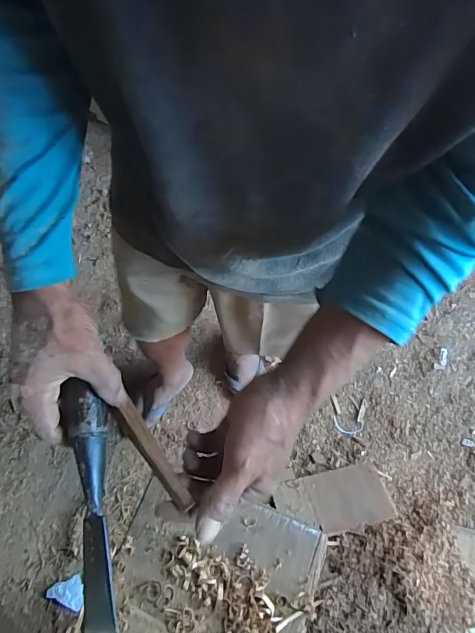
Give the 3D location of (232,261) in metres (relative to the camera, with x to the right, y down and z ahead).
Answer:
(-0.006, -0.061, 0.451)

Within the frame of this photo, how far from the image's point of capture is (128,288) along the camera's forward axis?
2.014 feet

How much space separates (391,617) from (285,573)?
2.036 ft

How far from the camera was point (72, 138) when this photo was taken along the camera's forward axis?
0.345 meters

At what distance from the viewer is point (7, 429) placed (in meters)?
1.104

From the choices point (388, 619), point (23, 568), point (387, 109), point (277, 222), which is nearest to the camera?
point (387, 109)

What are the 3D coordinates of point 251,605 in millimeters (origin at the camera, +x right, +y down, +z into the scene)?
(14, 291, 417)

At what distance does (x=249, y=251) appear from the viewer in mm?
437

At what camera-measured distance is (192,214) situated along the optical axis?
0.372 metres

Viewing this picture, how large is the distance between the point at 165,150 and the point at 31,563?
110.6 centimetres

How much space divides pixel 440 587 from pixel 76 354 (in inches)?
40.17

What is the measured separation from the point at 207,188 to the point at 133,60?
0.114 metres

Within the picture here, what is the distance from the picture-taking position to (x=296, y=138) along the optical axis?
10.13 inches

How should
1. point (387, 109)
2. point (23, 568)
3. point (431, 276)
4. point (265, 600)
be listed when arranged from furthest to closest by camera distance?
point (23, 568)
point (265, 600)
point (431, 276)
point (387, 109)

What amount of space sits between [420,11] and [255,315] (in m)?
0.478

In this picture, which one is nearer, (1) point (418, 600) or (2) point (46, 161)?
(2) point (46, 161)

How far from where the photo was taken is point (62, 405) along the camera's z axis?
1.160 feet

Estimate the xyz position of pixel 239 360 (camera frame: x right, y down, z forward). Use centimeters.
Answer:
(0.4, 12.1, 114.3)

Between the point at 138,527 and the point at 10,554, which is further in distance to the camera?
the point at 10,554

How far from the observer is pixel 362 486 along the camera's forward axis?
1060mm

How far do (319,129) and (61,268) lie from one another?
0.234 metres

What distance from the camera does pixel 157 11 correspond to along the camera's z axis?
205mm

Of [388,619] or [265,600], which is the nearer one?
[265,600]
